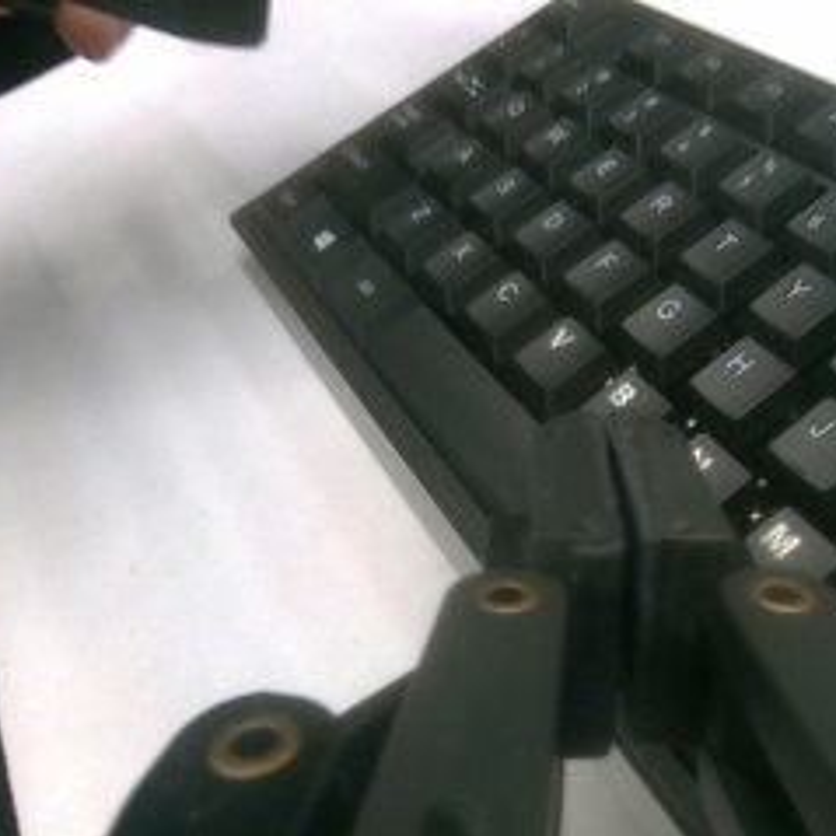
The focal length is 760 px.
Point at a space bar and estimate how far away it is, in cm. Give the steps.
Pixel: (470, 418)
Opposite edges: (428, 441), (503, 385)
Span in pixels = √((503 − 428)² + (441 − 385)²) = 94 px
Real span ≈ 1.8 cm
Distance from the camera = focal length × real span / span in pixels = 760 × 1.8 / 94 = 14.6 cm
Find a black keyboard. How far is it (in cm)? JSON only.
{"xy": [634, 225], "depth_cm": 15.9}
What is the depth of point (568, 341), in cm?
14.6
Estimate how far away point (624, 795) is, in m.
0.118
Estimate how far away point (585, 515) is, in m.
0.077
